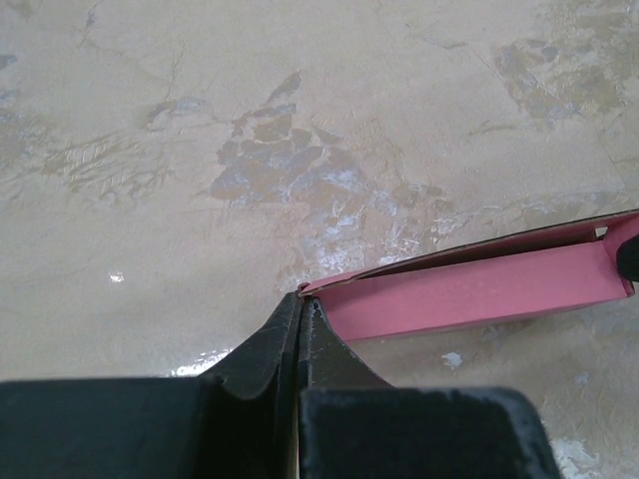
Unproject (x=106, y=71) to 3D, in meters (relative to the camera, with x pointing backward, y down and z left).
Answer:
(-0.306, -0.137, 0.175)

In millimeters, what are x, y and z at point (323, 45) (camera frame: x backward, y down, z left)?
(-304, -155, 1)

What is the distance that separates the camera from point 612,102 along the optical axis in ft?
0.898

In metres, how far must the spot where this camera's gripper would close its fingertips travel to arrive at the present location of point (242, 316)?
0.098

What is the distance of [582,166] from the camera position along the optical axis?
258 millimetres

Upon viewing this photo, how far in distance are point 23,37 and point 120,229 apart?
211mm

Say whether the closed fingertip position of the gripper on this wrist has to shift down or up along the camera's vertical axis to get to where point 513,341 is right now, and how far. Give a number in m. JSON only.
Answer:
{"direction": "down", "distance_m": 0.033}

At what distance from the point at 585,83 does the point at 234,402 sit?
33.9 centimetres

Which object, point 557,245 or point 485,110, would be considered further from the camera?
point 485,110

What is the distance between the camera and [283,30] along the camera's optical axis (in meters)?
0.312

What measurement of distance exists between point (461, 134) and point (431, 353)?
0.151 m

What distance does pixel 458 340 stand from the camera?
224mm

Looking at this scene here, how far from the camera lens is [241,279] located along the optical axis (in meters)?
0.243

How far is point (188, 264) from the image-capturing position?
248 millimetres

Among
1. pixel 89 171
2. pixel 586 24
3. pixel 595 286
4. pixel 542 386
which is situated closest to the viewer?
pixel 595 286

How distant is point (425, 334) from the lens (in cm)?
22.6

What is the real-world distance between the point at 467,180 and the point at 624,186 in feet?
0.332

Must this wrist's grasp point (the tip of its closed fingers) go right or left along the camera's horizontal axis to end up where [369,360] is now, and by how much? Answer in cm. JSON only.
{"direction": "right", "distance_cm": 3.3}

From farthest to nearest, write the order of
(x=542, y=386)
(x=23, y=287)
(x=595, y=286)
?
(x=23, y=287) > (x=542, y=386) > (x=595, y=286)

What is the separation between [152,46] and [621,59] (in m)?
0.362

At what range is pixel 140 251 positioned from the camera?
0.828ft

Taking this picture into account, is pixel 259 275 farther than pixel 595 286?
Yes

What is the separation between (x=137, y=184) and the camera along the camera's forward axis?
27.0 cm

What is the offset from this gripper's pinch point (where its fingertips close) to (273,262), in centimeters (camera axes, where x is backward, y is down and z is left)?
(-9.7, -1.2, 2.5)

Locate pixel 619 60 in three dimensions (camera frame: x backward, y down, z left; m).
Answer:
(-0.286, -0.135, -0.218)

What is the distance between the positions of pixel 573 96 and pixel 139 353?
340mm
